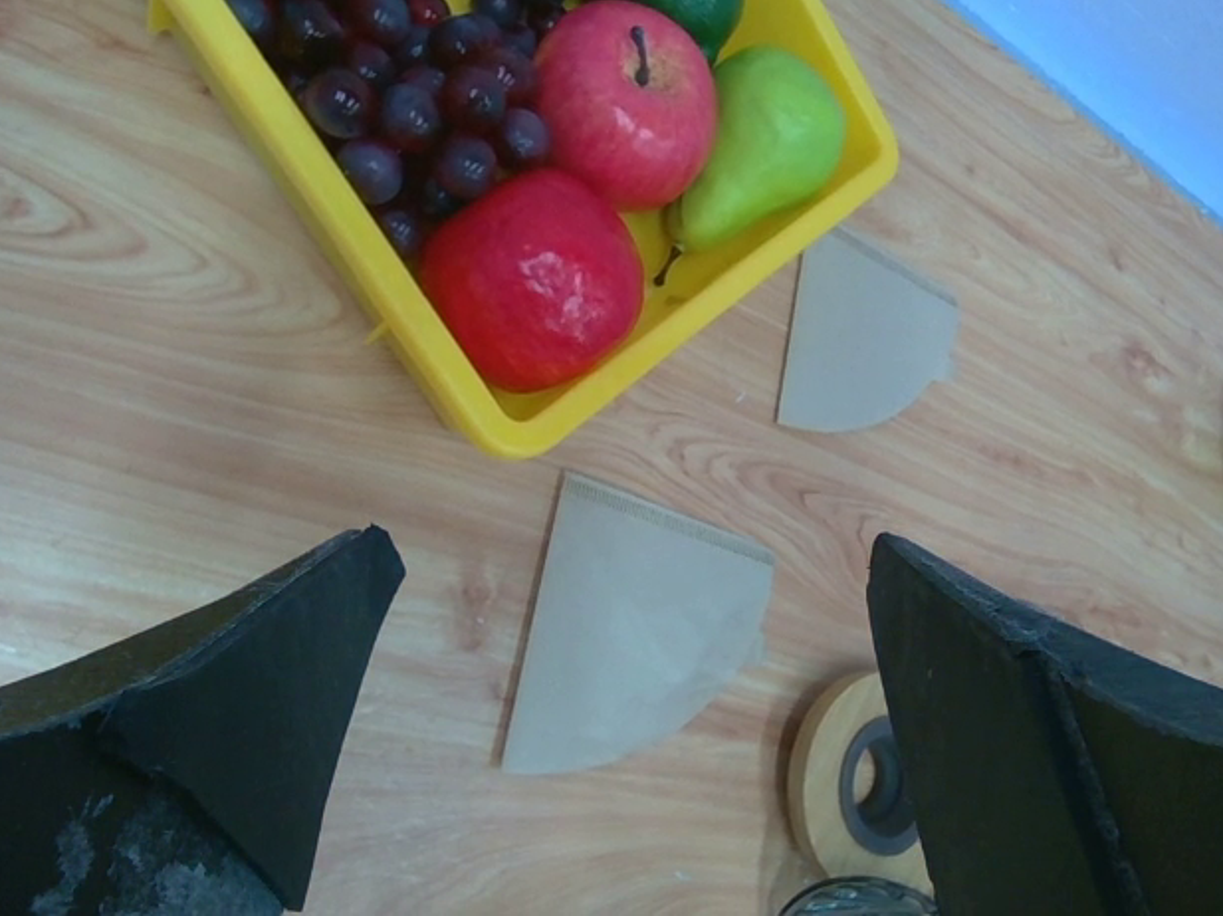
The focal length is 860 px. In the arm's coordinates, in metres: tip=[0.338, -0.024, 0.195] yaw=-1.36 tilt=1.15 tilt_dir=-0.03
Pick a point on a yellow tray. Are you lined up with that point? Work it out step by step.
Yellow tray: pixel (516, 425)
Going straight down, the gripper lands at: (373, 584)
Error right in the picture ≈ 0.027 m
Error up in the picture ≈ 0.050 m
Picture right, in the arm's axes = (cos(yaw), sin(yaw)) = (cos(-1.36), sin(-1.36)) = (0.209, -0.978)
Picture up, in the arm's axes = (-sin(yaw), cos(yaw)) = (0.978, 0.209)
Move = error right × picture right + error up × picture up = 0.027 × (0.209, -0.978) + 0.050 × (0.978, 0.209) = (0.055, -0.016) m
Target = tip + move = (0.338, -0.024) + (0.055, -0.016) = (0.393, -0.040) m
Length of the move = √(0.055² + (-0.016)²) = 0.057 m
Lined up (within 0.02 m)? 0.057 ≥ 0.02, so no
